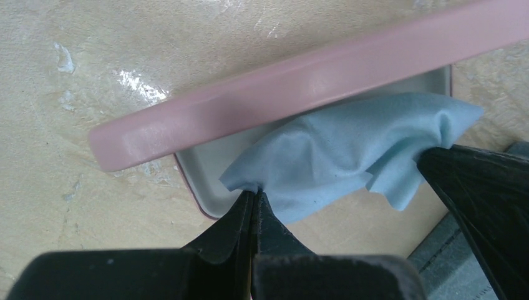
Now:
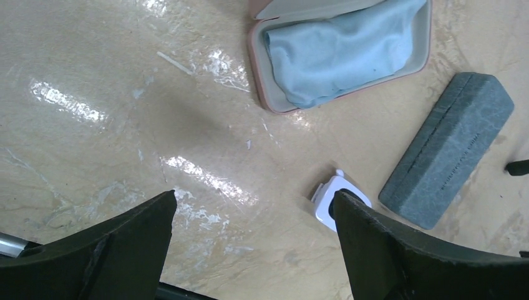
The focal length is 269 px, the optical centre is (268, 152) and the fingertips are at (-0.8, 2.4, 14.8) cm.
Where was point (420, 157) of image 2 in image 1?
[438, 259]
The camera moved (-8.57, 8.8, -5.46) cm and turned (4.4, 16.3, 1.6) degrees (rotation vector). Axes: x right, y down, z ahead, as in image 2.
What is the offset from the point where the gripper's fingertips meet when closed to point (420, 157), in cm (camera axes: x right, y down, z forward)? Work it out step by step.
In image 1: (438, 259)
Lens distortion: small
Without the rotation = (438, 259) rotated by (-4.4, -16.3, -1.6) degrees = (351, 265)
Disparity in y = 265 − 157 = 108 px
Pixels from centre = 265 − 152 = 113 px
Depth = (focal length × move down − pixels from centre × move ahead) ÷ disparity = (269 × 8.8 − 113 × (-5.46)) ÷ 108 = (2367.2 − (-616.98)) ÷ 108 = 2984.18 ÷ 108 = 27.6 cm
Right of the camera ≈ 15.7 cm
Down from the camera ≈ 0.6 cm
From the fingertips = (right, down, depth) − fingertips = (15.7, 0.6, 27.6) − (-0.8, 2.4, 14.8) = (16.5, -1.8, 12.8) cm
Between the fingers? no
